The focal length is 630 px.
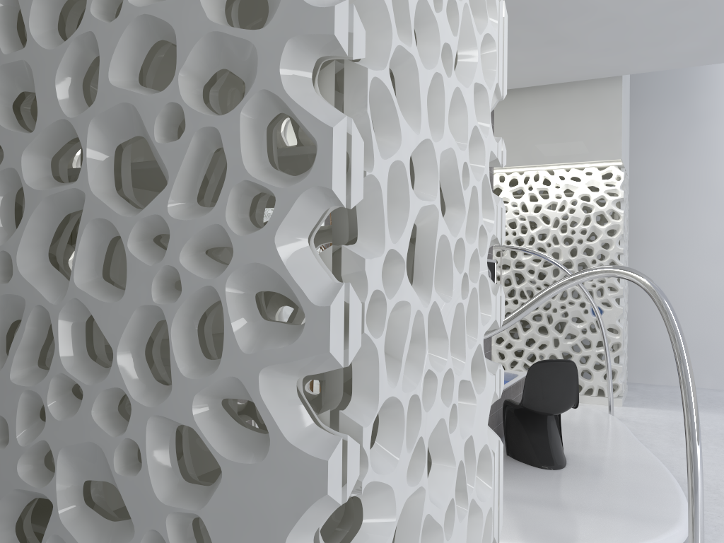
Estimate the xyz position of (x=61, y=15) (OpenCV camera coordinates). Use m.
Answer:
(-0.73, -0.62, 1.52)

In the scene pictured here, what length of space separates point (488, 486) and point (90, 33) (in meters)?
1.70

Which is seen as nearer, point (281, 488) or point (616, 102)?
point (281, 488)

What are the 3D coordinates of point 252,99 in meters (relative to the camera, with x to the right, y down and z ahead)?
(-0.20, -0.31, 1.13)

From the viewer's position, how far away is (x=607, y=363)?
7.29m

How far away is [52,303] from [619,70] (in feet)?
23.6

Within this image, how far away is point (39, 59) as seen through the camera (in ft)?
4.53

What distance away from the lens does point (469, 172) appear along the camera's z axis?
1774 mm

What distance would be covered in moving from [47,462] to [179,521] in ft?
1.68

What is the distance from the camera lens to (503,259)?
8747 mm

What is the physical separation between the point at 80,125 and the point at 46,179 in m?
0.18

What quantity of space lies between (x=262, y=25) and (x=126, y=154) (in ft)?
2.30

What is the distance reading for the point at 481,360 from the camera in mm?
1934

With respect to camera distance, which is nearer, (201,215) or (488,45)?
(201,215)

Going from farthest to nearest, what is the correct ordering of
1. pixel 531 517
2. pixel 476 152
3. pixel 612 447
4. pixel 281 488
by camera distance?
pixel 612 447, pixel 531 517, pixel 476 152, pixel 281 488

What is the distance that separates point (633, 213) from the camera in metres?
10.1

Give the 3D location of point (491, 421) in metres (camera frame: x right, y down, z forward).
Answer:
(1.07, 1.24, 5.18)

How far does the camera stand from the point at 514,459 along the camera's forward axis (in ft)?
16.4

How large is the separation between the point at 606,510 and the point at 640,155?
7585 mm

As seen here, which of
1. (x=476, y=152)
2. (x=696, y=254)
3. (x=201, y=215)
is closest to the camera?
(x=201, y=215)

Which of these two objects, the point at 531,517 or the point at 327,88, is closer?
the point at 327,88

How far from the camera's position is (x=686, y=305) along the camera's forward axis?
31.9 feet

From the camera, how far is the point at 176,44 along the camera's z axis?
1271 mm
